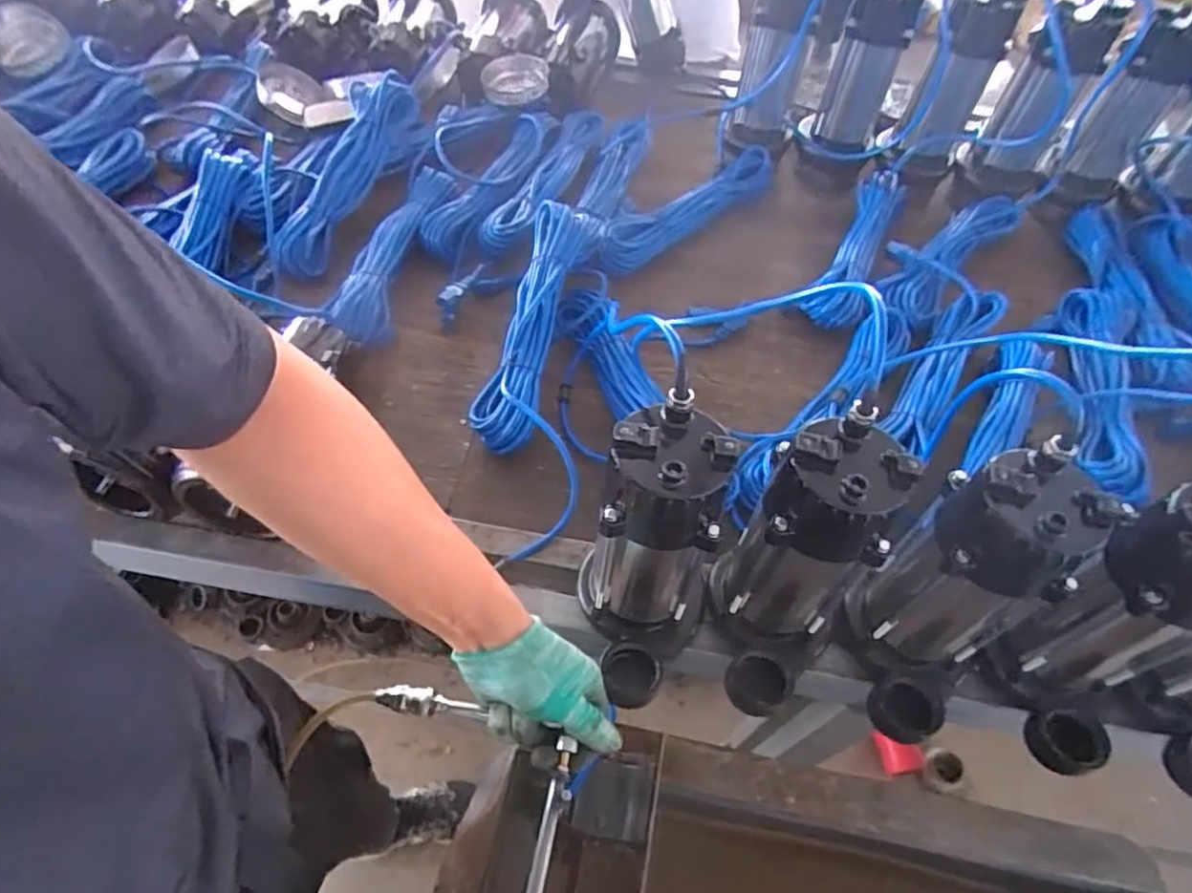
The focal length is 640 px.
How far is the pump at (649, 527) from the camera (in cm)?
52.4
